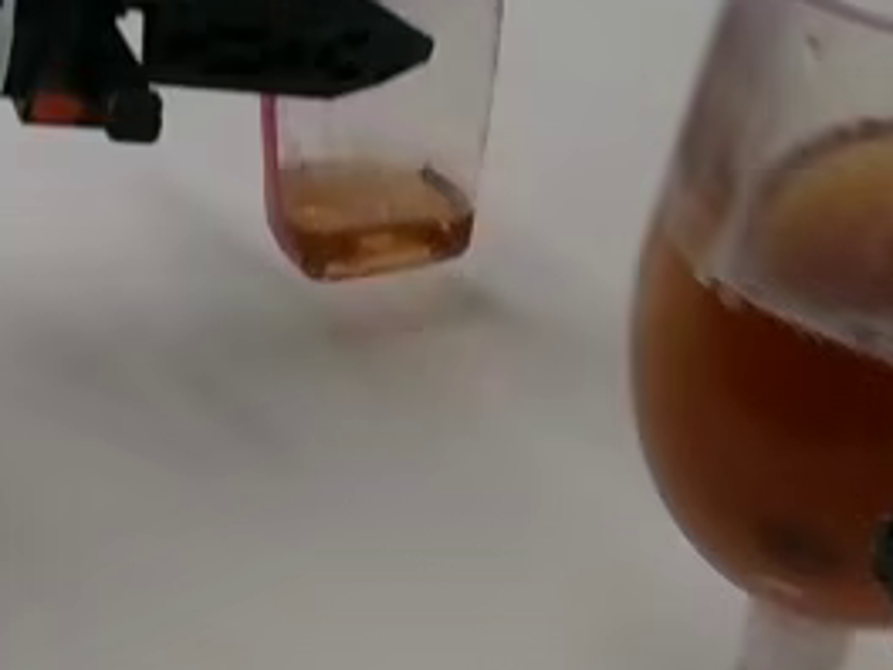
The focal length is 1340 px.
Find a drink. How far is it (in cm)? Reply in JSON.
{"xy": [350, 221], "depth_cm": 38.9}
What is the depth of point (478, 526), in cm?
33.1
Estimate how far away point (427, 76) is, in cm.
36.7
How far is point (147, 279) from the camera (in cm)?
42.3
